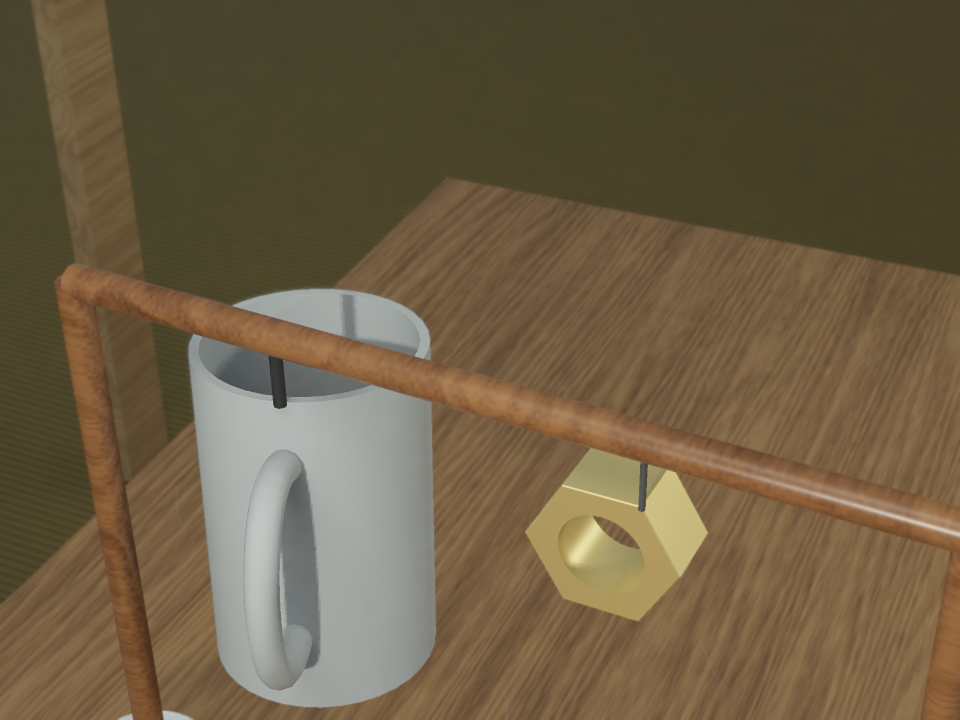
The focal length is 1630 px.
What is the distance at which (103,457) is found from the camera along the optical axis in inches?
19.84

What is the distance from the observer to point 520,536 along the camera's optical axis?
105.8 cm

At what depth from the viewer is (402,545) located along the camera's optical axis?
0.498 meters

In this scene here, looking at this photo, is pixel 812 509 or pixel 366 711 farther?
pixel 366 711

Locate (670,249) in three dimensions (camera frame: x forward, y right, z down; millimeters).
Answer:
(1377, 161, -93)

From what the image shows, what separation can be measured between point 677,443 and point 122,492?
0.201 m

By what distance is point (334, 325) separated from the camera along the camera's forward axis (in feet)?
1.722

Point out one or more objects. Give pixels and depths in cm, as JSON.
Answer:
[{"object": "nut", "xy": [604, 560], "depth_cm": 44.6}]

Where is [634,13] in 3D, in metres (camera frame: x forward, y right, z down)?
(3.531, 0.334, -0.749)

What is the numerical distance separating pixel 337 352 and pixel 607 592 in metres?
0.096

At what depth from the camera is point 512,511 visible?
1.080 metres

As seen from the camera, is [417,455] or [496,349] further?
[496,349]

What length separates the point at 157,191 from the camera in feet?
9.342

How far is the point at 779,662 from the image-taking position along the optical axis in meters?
0.957

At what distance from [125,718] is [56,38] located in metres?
1.201

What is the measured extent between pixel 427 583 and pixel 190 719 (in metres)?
0.290

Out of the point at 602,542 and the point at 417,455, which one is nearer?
the point at 602,542

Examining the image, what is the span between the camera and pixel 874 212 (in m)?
2.743
